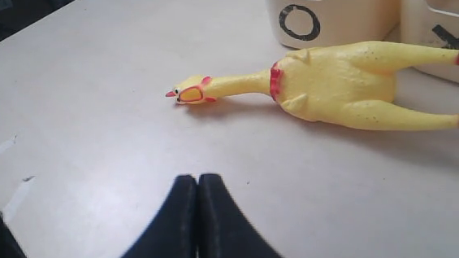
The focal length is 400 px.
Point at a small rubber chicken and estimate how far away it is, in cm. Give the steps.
Location: (342, 85)
Opposite edges: (312, 120), (314, 48)
Size in the image = sqrt((314 - 312)^2 + (120 - 48)^2) = 72 px
Physical size ≈ 8.3 cm
Distance = focal length * physical size / size in the image = 400 * 8.3 / 72 = 46.1 cm
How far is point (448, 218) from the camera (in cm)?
34.2
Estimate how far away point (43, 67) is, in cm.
76.3
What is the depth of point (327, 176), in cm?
40.6
